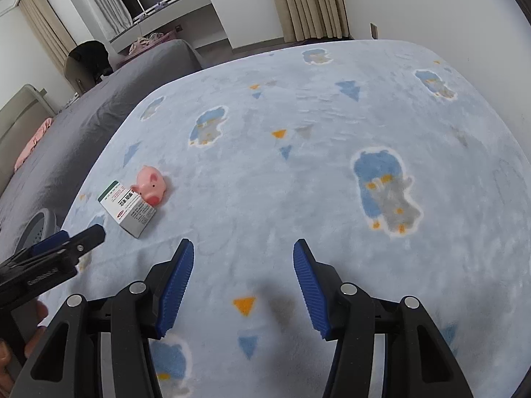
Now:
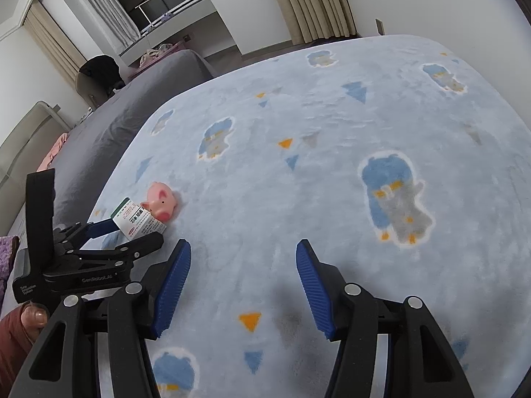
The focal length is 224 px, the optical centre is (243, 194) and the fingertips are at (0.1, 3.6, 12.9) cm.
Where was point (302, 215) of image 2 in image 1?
[298, 201]
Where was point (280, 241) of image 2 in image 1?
[275, 226]
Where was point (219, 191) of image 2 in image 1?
[212, 176]
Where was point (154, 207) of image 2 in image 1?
[144, 190]
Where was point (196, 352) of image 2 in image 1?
[188, 339]
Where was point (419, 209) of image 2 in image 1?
[408, 202]
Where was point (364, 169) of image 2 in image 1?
[356, 162]
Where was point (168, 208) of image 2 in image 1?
[158, 192]
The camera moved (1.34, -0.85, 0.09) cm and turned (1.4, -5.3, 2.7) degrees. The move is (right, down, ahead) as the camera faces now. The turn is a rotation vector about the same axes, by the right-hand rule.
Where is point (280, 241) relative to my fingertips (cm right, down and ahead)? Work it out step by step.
Match in image 1: (275, 226)
Lens distortion: small
Corrected for the turn = (275, 226) rotated by (-1.4, 5.3, -2.7) degrees = (298, 230)
Parallax in x = 298 − 280 = 18 px
Pixels from centre = 298 − 243 = 55 px
Depth = (focal length × move right − pixels from centre × move ahead) ÷ parallax = (224 × 1.34 − 55 × 0.09) ÷ 18 = (300.16 − 4.95) ÷ 18 = 295.21 ÷ 18 = 16.4 cm
Right of the camera ≈ 2.8 cm
Down from the camera ≈ 3.6 cm
Offset = (right, down, depth) − fingertips = (2.8, 3.6, 16.4) − (0.1, 3.6, 12.9) = (2.7, 0.0, 3.5) cm
Would closing now pinch that exact spot? no
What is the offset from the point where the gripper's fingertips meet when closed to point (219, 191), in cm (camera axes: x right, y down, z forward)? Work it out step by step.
Match in image 1: (212, 176)
Lens distortion: small
Corrected for the turn = (212, 176) rotated by (-1.4, 5.3, -2.7) degrees = (232, 183)
Parallax in x = 232 − 219 = 13 px
Pixels from centre = 232 − 243 = -11 px
Depth = (focal length × move right − pixels from centre × move ahead) ÷ parallax = (224 × 1.34 − (-11) × 0.09) ÷ 13 = (300.16 − (-0.99)) ÷ 13 = 301.15 ÷ 13 = 23.2 cm
Right of the camera = (x − centre x) × depth ÷ focal length = (219 − 243) × 23.2 ÷ 224 = -2.5 cm
Down from the camera = (y − centre y) × depth ÷ focal length = (191 − 194) × 23.2 ÷ 224 = -0.3 cm
Offset = (right, down, depth) − fingertips = (-2.5, -0.3, 23.2) − (0.1, 3.6, 12.9) = (-2.6, -3.9, 10.3) cm
Would closing now pinch that exact spot? no
